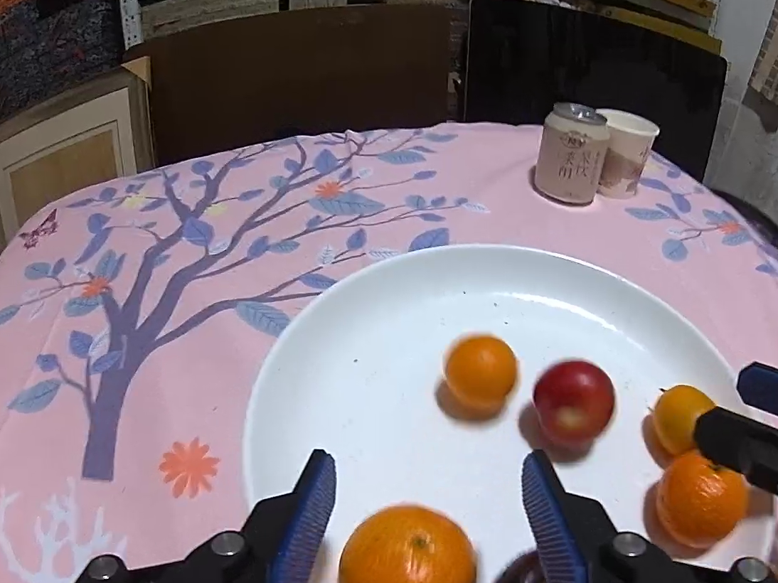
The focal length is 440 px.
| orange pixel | (481, 372) |
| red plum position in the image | (574, 404) |
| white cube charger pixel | not visible |
